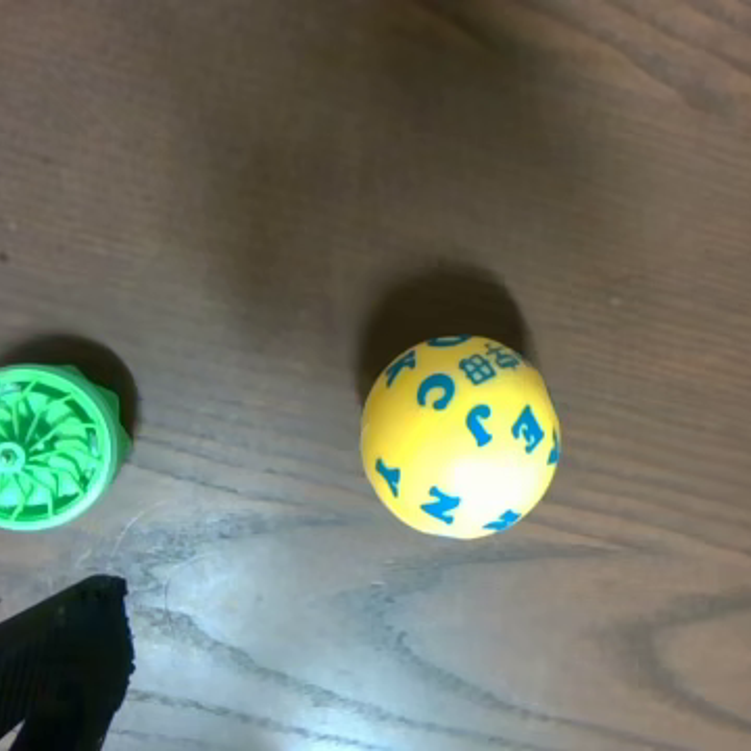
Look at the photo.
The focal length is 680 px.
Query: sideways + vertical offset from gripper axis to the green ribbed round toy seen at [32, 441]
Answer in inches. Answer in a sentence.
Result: To line the gripper up with the green ribbed round toy seen at [32, 441] in its own frame, it should move 4.9 inches left and 1.4 inches down.
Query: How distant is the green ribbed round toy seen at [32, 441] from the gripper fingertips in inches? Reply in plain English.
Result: Around 6.5 inches to the green ribbed round toy seen at [32, 441].
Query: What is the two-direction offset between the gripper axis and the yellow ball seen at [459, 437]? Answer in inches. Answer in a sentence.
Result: In the gripper's frame, pointing the fingers straight at the yellow ball seen at [459, 437] calls for a shift of 0.2 inches right and 1.2 inches down.
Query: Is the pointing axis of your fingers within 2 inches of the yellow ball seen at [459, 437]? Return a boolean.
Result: True
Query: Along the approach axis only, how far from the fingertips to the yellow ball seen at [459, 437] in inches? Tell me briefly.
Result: Looks like 3.8 inches.
